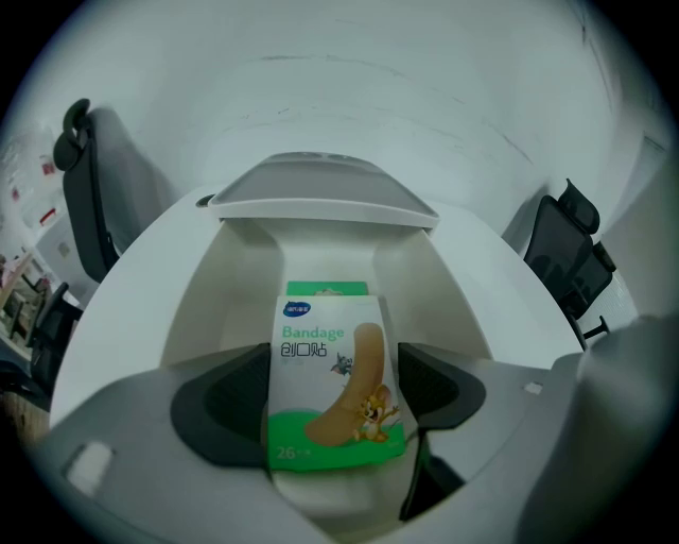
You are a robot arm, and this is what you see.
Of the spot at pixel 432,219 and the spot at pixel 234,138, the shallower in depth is the spot at pixel 432,219.
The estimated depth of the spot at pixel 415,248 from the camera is 0.138 m.
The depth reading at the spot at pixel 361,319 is 0.107 m.
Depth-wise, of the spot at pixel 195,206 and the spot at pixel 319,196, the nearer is the spot at pixel 319,196.
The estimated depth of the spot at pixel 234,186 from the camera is 0.125 m.
